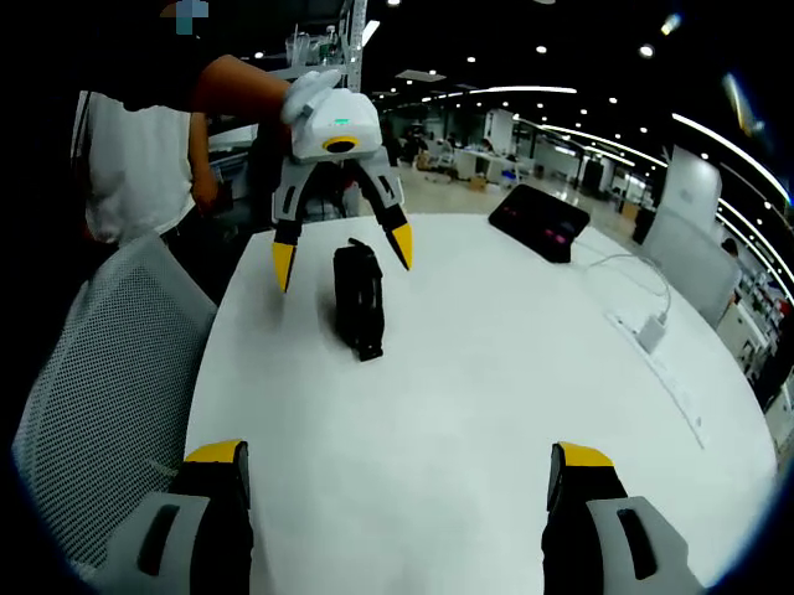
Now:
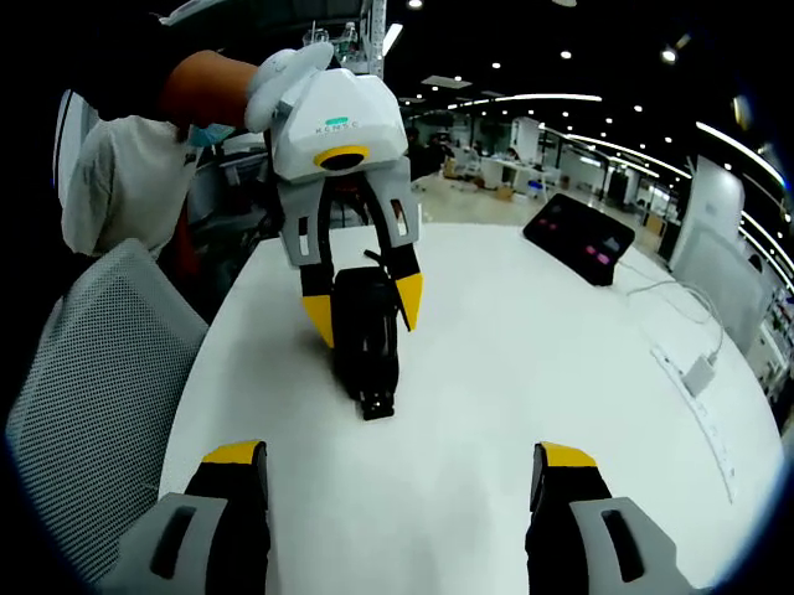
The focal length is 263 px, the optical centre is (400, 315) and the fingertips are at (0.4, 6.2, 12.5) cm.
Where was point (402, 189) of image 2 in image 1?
[385, 168]
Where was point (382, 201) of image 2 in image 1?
[371, 176]
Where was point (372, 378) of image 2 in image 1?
[365, 329]
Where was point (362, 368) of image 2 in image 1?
[357, 318]
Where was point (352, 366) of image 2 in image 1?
[349, 321]
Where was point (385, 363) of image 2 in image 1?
[374, 314]
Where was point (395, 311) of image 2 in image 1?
[380, 276]
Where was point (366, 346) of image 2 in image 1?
[361, 298]
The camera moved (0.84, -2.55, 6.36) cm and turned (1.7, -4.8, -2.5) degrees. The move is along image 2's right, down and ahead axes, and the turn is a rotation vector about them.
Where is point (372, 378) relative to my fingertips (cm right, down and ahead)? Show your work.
Same point in image 1: (365, 329)
Lens distortion: small
Without the rotation = (365, 329) rotated by (-1.7, 4.8, 2.5) degrees = (386, 336)
Disparity in y = 336 − 378 = -42 px
Pixels from centre = 336 − 315 = 21 px
Depth = (focal length × move down − pixels from centre × move ahead) / disparity = (263 × (-2.55) − 21 × 6.36) / (-42) = (-670.65 − 133.56) / (-42) = -804.21 / (-42) = 19.1 cm
Right of the camera = (x − centre x) × depth / focal length = (372 − 400) × 19.1 / 263 = -2.0 cm
Down from the camera = (y − centre y) × depth / focal length = (378 − 315) × 19.1 / 263 = 4.6 cm
Offset = (right, down, depth) − fingertips = (-2.0, 4.6, 19.1) − (0.4, 6.2, 12.5) = (-2.4, -1.6, 6.6) cm
If I closed now, would that point be between the fingertips? no
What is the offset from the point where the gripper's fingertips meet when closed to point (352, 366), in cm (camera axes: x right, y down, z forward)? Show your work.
Same point in image 1: (349, 321)
Lens distortion: small
Without the rotation = (349, 321) rotated by (-1.7, 4.8, 2.5) degrees = (371, 327)
Disparity in y = 327 − 366 = -39 px
Pixels from centre = 327 − 315 = 12 px
Depth = (focal length × move down − pixels from centre × move ahead) / disparity = (263 × (-2.55) − 12 × 6.36) / (-39) = (-670.65 − 76.32) / (-39) = -746.97 / (-39) = 19.2 cm
Right of the camera = (x − centre x) × depth / focal length = (352 − 400) × 19.2 / 263 = -3.5 cm
Down from the camera = (y − centre y) × depth / focal length = (366 − 315) × 19.2 / 263 = 3.7 cm
Offset = (right, down, depth) − fingertips = (-3.5, 3.7, 19.2) − (0.4, 6.2, 12.5) = (-3.9, -2.5, 6.7) cm
If I closed now, would that point be between the fingertips? no
